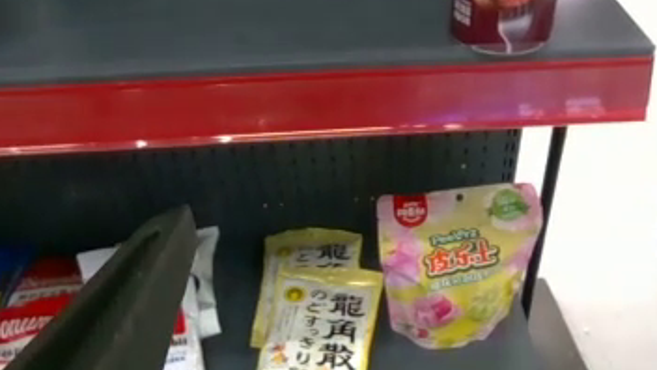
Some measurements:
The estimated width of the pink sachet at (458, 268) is 16.4 cm.
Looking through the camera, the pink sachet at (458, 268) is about 68.8 cm away.
